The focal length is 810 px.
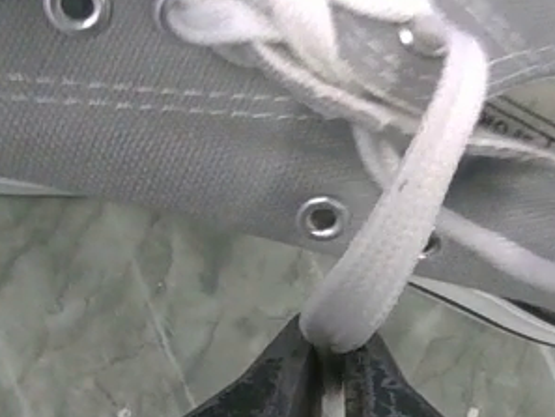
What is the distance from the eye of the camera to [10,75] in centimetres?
12.3

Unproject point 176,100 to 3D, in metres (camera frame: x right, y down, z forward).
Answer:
(-0.015, -0.016, 0.123)

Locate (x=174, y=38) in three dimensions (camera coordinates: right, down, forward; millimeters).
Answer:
(-14, -24, 120)

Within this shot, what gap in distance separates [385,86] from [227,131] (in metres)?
0.027

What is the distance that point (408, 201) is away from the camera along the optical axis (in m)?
0.110

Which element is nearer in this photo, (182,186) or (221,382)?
(182,186)

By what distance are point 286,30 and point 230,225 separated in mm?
37

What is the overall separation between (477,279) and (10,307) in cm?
8.8

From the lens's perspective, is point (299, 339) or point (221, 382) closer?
point (299, 339)

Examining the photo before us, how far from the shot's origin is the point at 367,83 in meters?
0.111

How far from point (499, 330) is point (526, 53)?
0.253ft

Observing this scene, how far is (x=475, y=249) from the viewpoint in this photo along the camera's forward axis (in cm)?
12.9

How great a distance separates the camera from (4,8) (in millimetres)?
122

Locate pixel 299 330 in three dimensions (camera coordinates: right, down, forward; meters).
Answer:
(0.004, 0.020, 0.134)

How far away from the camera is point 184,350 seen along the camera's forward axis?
0.164 m

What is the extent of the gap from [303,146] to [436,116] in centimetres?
2.5

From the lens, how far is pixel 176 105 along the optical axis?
12.4 centimetres

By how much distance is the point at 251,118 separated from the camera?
12.3 centimetres

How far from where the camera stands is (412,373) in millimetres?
174
